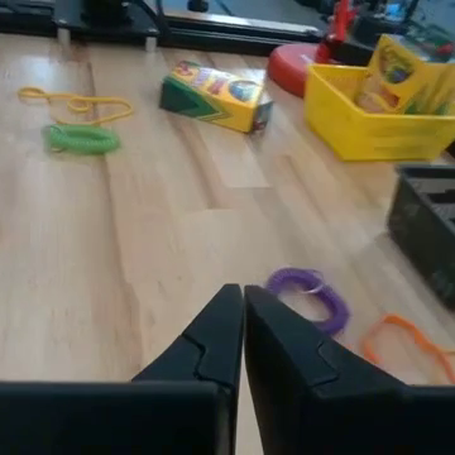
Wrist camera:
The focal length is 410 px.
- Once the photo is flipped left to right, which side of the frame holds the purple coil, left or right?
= left
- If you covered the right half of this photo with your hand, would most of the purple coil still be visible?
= no
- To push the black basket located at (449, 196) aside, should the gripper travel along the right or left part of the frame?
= right
